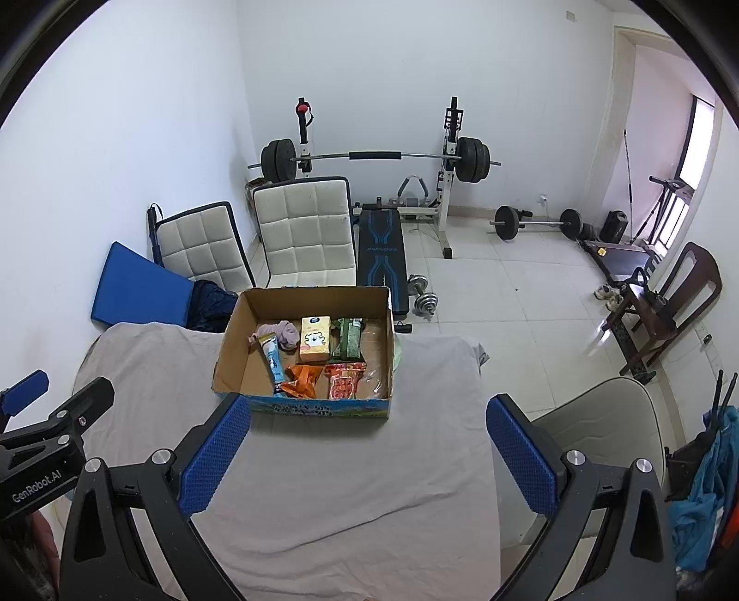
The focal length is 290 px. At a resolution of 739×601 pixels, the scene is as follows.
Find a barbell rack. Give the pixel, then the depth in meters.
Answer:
[374, 156], 1.588 meters

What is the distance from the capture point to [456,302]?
5.464ft

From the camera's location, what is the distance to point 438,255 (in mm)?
1941

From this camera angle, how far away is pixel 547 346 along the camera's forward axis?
1.434 m

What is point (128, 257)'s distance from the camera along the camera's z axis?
29.16 inches

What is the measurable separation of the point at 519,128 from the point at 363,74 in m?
1.197

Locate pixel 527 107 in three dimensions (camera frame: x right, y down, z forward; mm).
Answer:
(1172, -1504, 1456)

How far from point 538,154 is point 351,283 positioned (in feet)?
6.198

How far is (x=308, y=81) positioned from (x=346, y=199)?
123.6cm

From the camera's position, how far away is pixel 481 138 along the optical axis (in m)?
1.715

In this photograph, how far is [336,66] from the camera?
136.9cm

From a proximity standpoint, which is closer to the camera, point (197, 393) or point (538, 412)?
point (197, 393)

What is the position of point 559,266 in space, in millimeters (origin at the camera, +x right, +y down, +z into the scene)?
(1503, -347, 1876)

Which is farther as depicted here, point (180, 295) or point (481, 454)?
point (180, 295)

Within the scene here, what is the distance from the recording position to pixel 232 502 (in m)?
0.402

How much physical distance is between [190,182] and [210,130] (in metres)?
0.383

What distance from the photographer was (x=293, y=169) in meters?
1.649

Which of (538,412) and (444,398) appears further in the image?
(538,412)
